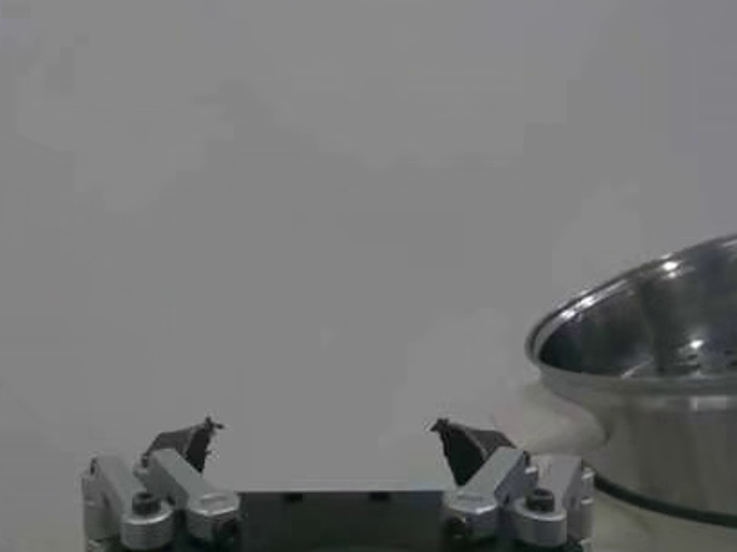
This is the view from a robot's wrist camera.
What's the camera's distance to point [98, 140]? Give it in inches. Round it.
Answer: 21 in
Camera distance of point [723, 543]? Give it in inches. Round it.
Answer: 11 in
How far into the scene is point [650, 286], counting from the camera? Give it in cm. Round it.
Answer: 47 cm
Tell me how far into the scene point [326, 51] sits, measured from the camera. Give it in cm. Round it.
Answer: 56 cm
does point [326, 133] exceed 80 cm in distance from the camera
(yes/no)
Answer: no
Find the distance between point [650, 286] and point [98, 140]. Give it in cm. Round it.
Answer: 49 cm
